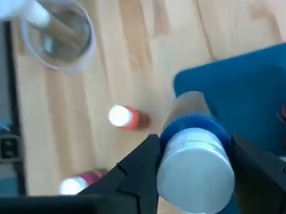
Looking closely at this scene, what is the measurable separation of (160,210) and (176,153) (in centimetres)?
34.9

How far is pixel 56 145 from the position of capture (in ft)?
1.53

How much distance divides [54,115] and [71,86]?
6.3 centimetres

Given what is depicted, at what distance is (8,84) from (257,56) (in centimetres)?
46.6

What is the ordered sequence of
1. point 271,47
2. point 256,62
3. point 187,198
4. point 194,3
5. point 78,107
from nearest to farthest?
point 187,198, point 271,47, point 256,62, point 194,3, point 78,107

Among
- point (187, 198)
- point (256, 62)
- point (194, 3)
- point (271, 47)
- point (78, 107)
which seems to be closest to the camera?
point (187, 198)

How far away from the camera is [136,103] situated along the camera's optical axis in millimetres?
431

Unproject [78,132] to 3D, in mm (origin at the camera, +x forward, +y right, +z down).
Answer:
(457, -113, 46)

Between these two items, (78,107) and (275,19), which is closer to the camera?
(275,19)

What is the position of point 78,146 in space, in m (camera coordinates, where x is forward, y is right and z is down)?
(0.453, -0.112, 0.071)

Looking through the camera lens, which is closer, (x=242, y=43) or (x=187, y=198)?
(x=187, y=198)

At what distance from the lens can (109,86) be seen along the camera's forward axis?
451 millimetres

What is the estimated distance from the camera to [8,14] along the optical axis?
32.9 centimetres

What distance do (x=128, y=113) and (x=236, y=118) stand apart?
174 mm

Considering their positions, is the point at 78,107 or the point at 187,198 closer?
the point at 187,198

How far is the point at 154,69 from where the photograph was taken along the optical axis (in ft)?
1.41

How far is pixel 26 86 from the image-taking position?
19.90 inches

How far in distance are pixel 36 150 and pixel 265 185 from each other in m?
0.47

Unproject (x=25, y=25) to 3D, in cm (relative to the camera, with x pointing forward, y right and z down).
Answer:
(52.2, -23.3, -16.4)

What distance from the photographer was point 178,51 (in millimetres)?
420

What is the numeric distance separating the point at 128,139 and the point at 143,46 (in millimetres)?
168

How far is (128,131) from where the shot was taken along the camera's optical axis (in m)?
0.43

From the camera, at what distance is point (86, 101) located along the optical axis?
461mm
